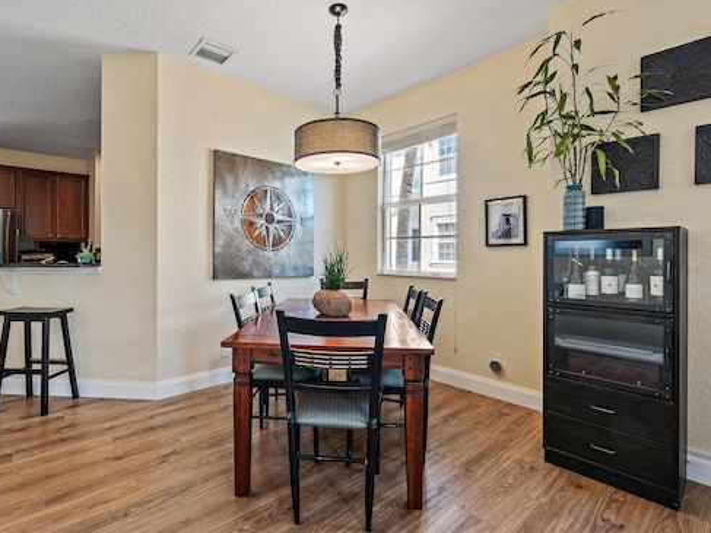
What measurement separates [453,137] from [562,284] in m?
1.88

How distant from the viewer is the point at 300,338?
1828 mm

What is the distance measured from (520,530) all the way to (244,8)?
324cm

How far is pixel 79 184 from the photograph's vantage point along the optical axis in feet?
19.5

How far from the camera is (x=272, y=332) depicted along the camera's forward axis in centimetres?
199

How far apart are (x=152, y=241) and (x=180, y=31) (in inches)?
62.7

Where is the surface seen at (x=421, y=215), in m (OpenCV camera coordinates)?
(0.63, -0.52, 3.99)

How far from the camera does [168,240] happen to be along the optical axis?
3.08m

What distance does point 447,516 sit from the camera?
1.81 m

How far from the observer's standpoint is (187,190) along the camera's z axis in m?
3.19

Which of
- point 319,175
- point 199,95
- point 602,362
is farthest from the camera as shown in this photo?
point 319,175

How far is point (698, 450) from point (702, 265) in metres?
0.97

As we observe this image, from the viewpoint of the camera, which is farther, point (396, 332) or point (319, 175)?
point (319, 175)

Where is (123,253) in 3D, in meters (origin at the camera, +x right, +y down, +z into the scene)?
(-1.91, -0.11, 2.98)

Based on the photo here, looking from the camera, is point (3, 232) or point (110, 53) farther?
point (3, 232)

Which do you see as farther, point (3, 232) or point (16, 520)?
point (3, 232)

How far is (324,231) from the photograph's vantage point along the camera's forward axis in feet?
14.6

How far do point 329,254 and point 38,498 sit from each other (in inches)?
129

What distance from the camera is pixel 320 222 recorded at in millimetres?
4410

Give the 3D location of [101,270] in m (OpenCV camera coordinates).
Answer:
(-2.09, 0.04, 2.97)

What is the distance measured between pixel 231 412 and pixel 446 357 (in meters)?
1.96

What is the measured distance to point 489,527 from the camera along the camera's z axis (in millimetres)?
1752

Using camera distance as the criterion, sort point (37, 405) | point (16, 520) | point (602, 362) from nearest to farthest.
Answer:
point (16, 520) < point (602, 362) < point (37, 405)
